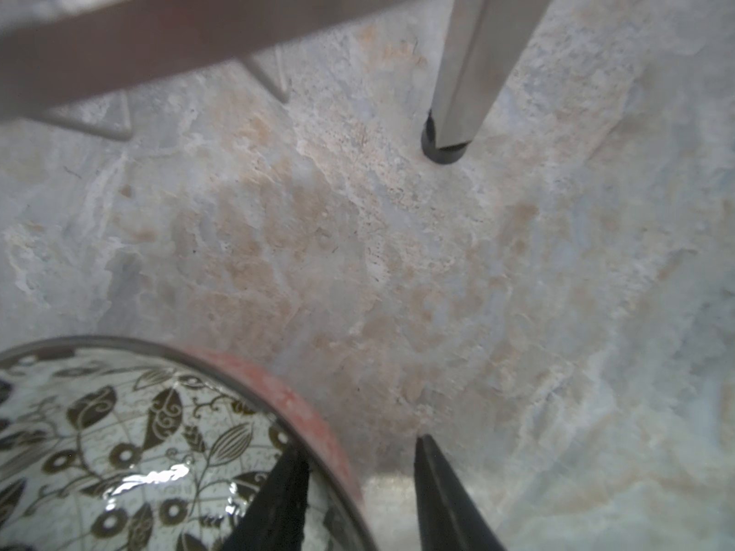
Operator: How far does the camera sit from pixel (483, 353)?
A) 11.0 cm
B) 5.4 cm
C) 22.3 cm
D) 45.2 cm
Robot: A
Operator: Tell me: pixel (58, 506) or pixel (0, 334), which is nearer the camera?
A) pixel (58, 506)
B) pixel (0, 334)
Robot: A
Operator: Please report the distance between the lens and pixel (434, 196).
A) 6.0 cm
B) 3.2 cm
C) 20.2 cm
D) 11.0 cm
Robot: D
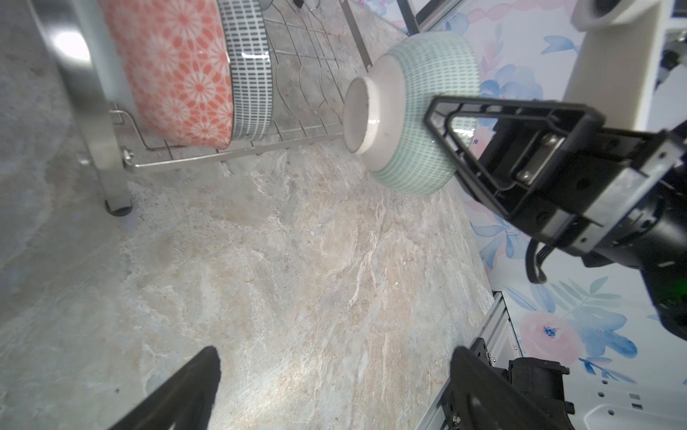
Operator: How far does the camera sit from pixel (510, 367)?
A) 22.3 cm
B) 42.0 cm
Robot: B
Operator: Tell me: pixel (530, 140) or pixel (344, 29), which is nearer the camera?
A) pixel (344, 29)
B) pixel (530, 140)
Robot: B
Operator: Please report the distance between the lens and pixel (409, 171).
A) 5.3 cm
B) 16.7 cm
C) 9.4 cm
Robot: B
